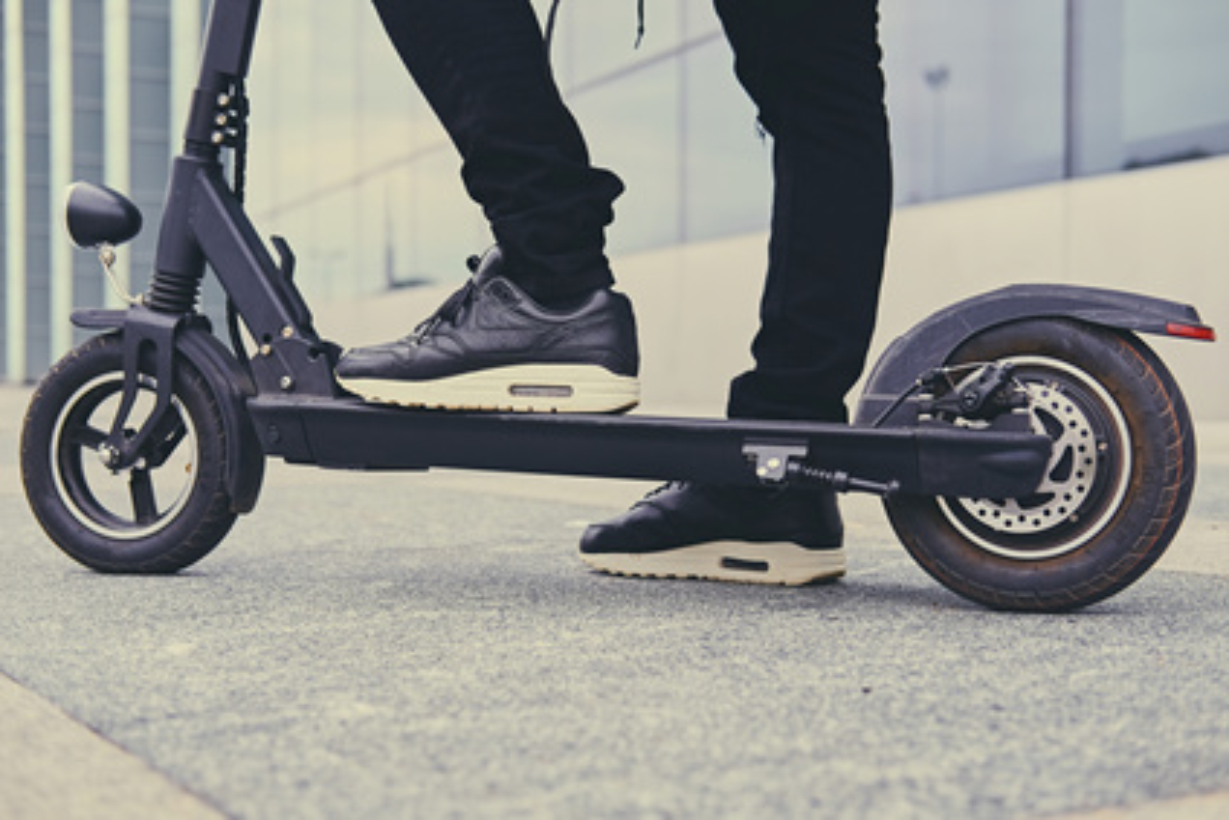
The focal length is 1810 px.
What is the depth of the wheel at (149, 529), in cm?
181.5
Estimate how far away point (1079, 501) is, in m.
1.458
